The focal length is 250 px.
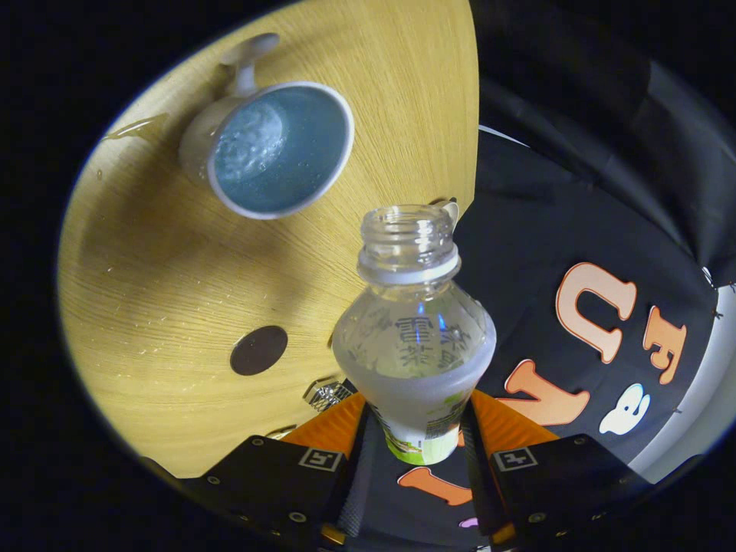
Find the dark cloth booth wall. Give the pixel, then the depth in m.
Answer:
(576, 231), 0.589 m

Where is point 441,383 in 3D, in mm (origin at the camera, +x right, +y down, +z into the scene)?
(22, 39, 70)

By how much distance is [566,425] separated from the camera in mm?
407

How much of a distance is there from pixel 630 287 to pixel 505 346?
51.3cm

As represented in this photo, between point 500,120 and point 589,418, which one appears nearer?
point 589,418

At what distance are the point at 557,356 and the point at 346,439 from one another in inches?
26.51

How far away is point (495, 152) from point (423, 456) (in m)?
1.023

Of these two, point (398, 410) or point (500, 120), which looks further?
point (500, 120)

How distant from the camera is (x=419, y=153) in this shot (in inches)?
13.62

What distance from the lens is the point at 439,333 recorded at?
2.93 inches

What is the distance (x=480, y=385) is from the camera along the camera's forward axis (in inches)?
21.15

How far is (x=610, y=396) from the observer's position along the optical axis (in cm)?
38.3

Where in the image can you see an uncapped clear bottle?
[415,338]

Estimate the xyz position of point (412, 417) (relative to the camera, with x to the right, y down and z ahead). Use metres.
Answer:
(0.015, 0.067, 0.087)

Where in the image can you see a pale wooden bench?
(178, 307)

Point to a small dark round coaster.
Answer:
[260, 351]

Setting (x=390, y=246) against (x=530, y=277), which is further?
(x=530, y=277)

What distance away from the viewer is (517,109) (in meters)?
0.520

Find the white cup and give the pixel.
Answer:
[274, 150]

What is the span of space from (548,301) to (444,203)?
1.400 ft

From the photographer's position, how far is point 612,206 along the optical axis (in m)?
0.559

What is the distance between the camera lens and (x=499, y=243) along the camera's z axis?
66.0 centimetres
